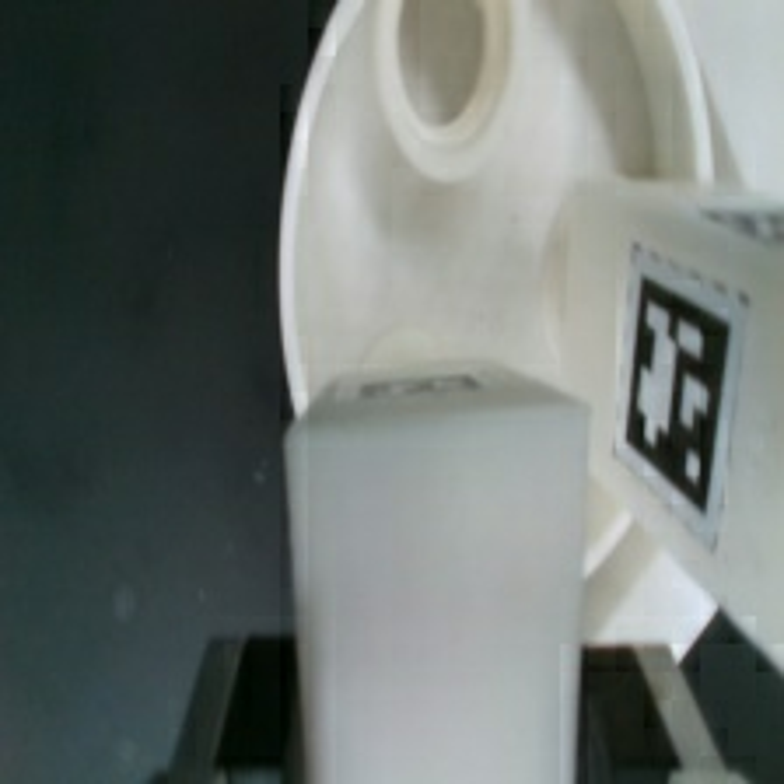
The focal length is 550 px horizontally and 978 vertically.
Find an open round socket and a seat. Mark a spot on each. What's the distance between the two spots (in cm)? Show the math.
Open round socket: pixel (442, 78), depth ~ 13.6 cm
Seat: pixel (386, 264), depth ~ 14.4 cm
Offset in the image plane ~ 2.8 cm
Depth offset = 14.4 - 13.6 = 0.8 cm
Straight-line distance = sqrt(offset in the image plane**2 + depth offset**2) = sqrt(2.8**2 + 0.8**2) = 2.9 cm
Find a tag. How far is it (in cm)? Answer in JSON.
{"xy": [687, 351], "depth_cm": 9.8}
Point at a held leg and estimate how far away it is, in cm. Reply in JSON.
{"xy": [435, 561], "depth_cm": 7.3}
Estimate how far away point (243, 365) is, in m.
0.16
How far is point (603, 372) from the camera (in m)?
0.12
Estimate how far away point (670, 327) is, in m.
0.10
